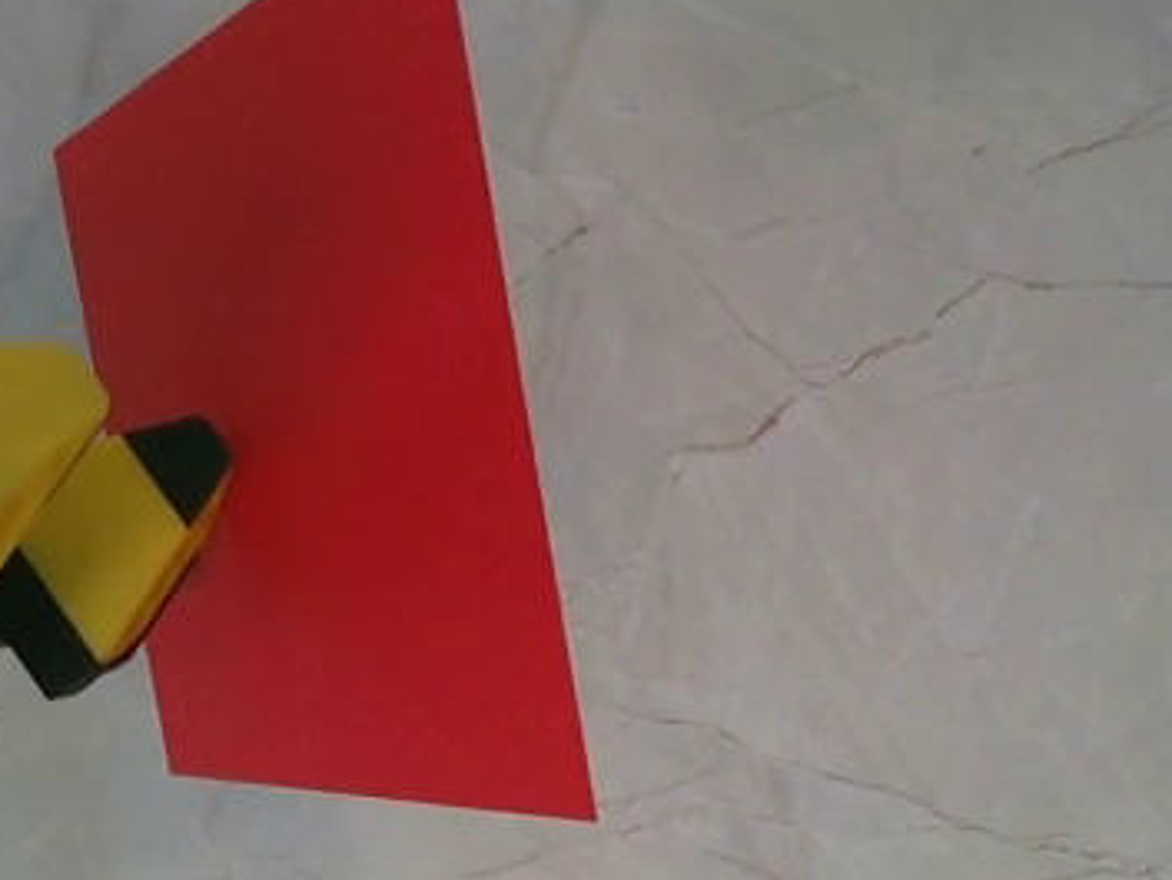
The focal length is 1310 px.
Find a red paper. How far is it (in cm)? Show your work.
Position in the image: (283, 207)
Edges: (245, 12), (381, 794)
Size in pixels = sqrt((381 - 245)^2 + (794 - 12)^2) = 794 px
True size: about 18.8 cm
Distance = focal length * true size / size in pixels = 1310 * 18.8 / 794 = 31.0 cm
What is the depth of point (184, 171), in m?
0.335
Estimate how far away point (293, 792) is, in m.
0.347
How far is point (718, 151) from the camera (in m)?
0.215
